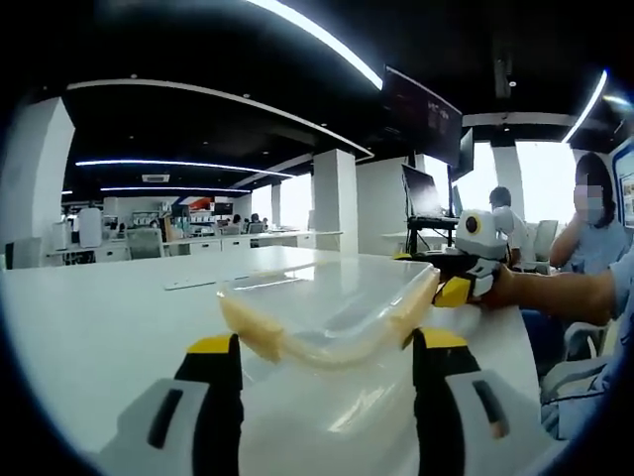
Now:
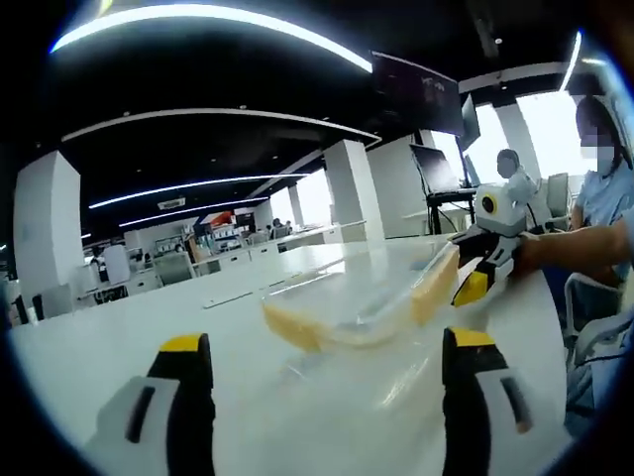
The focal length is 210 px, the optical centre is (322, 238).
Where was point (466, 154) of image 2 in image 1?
[454, 184]
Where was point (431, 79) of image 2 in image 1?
[437, 106]
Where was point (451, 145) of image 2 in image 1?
[442, 173]
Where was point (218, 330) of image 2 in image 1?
[176, 315]
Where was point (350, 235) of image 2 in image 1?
[324, 243]
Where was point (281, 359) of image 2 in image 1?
hidden
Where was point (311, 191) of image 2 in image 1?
[294, 194]
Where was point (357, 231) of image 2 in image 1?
[331, 241]
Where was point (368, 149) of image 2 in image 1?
[358, 163]
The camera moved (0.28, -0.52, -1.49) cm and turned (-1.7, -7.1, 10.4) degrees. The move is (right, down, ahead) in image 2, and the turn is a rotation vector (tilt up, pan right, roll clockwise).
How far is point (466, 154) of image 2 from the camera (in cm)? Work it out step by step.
Same point in image 1: (454, 184)
Lens distortion: too large to triangulate
Estimated depth ≈ 130.3 cm
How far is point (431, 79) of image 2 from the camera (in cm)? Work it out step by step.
Same point in image 1: (437, 106)
Lens distortion: too large to triangulate
Estimated depth ≈ 71.6 cm
